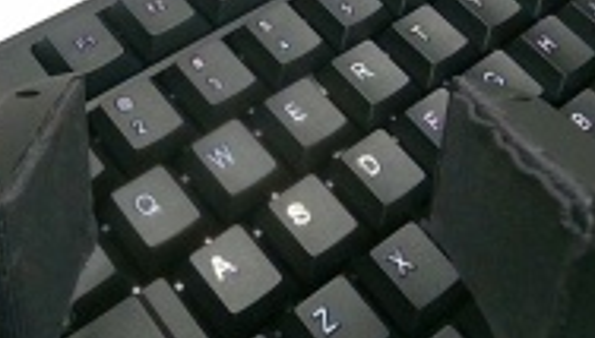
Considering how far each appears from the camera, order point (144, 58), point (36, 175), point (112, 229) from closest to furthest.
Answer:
1. point (36, 175)
2. point (112, 229)
3. point (144, 58)

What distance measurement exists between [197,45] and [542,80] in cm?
7.9

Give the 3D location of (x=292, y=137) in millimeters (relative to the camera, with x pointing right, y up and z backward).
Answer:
(-1, 6, -141)

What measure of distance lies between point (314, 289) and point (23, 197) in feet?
0.23

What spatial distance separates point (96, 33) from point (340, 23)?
5.4 cm

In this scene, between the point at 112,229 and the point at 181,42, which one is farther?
the point at 181,42

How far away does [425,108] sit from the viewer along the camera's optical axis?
150 millimetres

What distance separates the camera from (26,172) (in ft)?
0.26

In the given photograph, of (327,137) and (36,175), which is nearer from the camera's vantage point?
(36,175)

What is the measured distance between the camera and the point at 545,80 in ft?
0.54

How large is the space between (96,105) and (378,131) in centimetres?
5.9

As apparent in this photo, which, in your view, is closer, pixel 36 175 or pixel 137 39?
pixel 36 175

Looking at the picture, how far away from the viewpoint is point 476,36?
16.7cm

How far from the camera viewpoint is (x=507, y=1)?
0.17m

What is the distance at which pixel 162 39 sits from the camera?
149 millimetres

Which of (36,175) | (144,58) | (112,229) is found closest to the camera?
(36,175)

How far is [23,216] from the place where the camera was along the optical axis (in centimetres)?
7.6

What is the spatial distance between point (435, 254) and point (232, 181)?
41 millimetres

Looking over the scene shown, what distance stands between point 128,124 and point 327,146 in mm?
41

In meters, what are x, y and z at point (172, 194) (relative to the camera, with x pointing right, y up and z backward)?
(-0.024, -0.005, -0.130)

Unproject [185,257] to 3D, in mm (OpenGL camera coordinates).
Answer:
(-22, -17, -130)

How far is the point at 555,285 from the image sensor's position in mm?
81

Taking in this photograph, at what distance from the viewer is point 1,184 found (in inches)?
2.92
